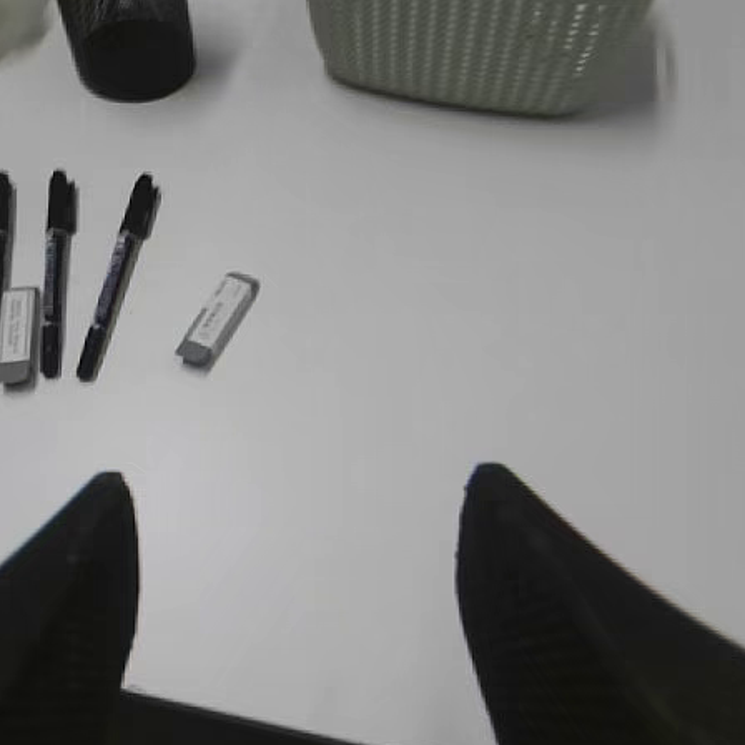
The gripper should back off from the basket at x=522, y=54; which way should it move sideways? left
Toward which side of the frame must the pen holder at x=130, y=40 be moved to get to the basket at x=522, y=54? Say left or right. right
